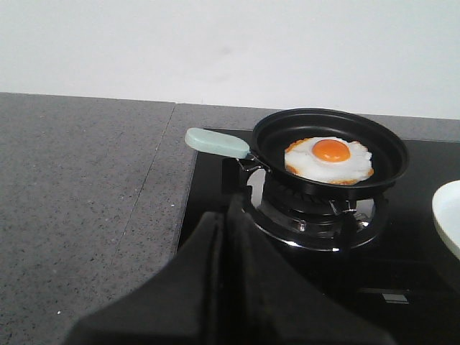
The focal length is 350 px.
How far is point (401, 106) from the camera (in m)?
0.659
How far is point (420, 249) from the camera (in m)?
0.379
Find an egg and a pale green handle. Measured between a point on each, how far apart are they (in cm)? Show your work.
Egg: pixel (328, 159), depth ≈ 37.7 cm
Pale green handle: pixel (205, 140), depth ≈ 31.9 cm
Offset in the image plane ≈ 12.8 cm
Depth offset = 37.7 - 31.9 = 5.8 cm
Straight-line distance = √(offset in the image plane² + depth offset²) = √(12.8² + 5.8²) = 14.1 cm
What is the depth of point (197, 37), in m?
0.597
